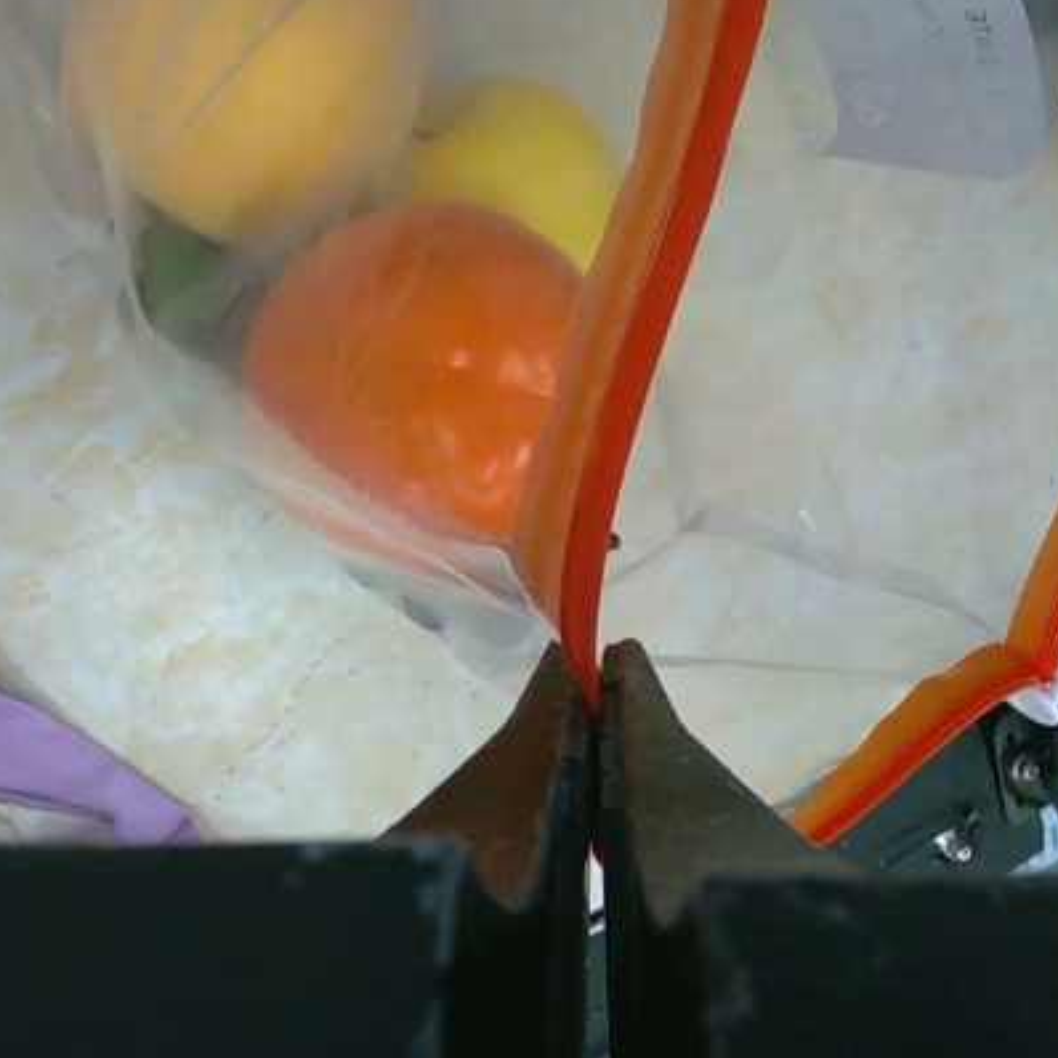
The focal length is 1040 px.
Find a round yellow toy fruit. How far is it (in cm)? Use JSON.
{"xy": [243, 67], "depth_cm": 26.8}
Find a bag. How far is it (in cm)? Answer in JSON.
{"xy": [750, 198], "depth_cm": 39.1}
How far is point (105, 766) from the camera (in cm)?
33.1
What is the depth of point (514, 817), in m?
0.085
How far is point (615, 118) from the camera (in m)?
0.357
